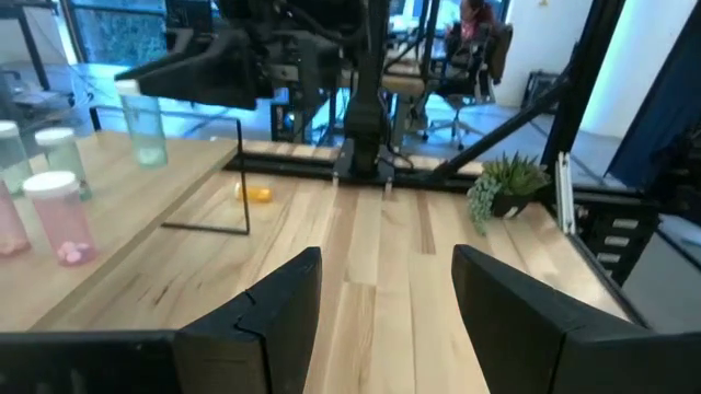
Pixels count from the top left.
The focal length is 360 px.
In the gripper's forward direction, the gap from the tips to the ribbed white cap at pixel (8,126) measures 21.5 centimeters.
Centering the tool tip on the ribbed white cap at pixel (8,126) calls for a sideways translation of 31.5 centimeters to the left.
